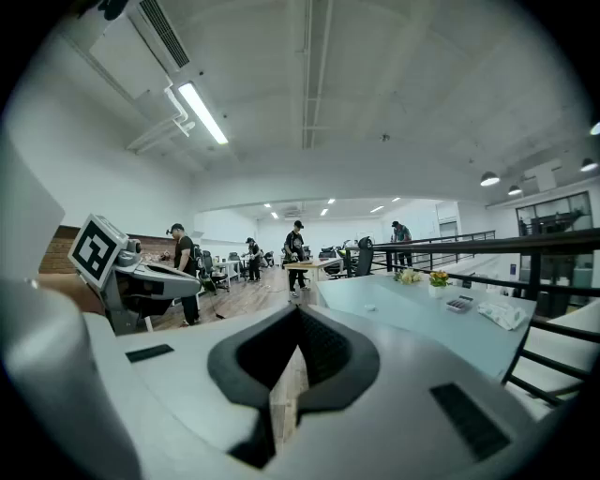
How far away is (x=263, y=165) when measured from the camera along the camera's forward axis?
304.8 centimetres

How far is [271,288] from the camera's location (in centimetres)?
361.3

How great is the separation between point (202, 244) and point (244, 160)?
2565 millimetres

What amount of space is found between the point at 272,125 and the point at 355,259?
10.588 ft

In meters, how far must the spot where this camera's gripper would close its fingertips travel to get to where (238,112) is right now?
2.908

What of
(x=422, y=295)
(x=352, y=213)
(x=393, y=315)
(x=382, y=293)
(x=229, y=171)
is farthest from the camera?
(x=352, y=213)

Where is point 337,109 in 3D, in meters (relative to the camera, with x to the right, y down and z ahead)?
(0.667, -2.287, 1.979)

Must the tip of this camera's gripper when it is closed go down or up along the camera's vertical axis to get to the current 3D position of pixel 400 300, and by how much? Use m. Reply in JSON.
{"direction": "down", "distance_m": 0.284}

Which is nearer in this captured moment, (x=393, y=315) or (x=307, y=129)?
(x=393, y=315)

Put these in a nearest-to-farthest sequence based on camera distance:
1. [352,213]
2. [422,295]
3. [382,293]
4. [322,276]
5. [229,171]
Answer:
1. [422,295]
2. [382,293]
3. [229,171]
4. [322,276]
5. [352,213]

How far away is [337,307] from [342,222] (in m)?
4.631

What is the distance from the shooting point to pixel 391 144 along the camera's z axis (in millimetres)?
2747

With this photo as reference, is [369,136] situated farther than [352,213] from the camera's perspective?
No

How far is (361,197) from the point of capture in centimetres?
301.4

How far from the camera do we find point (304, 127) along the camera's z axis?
7.238ft

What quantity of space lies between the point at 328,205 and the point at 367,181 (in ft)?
6.267

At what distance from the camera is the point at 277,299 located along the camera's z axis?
281.6 centimetres

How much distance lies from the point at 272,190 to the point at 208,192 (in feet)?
5.374

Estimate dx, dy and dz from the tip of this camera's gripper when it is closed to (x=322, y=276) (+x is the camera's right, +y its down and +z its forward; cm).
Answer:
(62.3, 103.1, 369.8)

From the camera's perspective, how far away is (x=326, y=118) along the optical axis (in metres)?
2.212

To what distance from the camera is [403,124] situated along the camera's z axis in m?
2.063

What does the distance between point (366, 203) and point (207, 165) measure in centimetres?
505.8

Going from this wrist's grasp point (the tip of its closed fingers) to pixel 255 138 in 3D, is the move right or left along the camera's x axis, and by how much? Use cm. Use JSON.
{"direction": "left", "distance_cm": 94.0}

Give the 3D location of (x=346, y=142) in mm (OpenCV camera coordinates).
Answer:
(1091, -2243, 2931)

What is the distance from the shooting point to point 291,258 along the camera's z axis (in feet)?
10.272

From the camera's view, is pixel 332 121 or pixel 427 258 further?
pixel 427 258

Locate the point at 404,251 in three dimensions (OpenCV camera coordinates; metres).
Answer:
(1.044, 0.149, 1.234)
